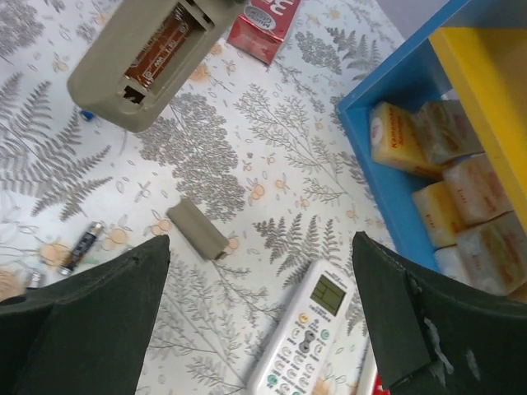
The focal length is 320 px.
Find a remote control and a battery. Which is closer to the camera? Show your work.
Remote control: pixel (290, 366), depth ≈ 25.6 cm
Battery: pixel (179, 24), depth ≈ 16.0 cm
Depths: 16.0 < 25.6
Answer: battery
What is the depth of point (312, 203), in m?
0.337
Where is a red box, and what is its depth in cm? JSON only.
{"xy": [260, 30], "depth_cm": 32.9}
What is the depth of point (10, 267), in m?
0.219
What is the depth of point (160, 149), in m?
0.287
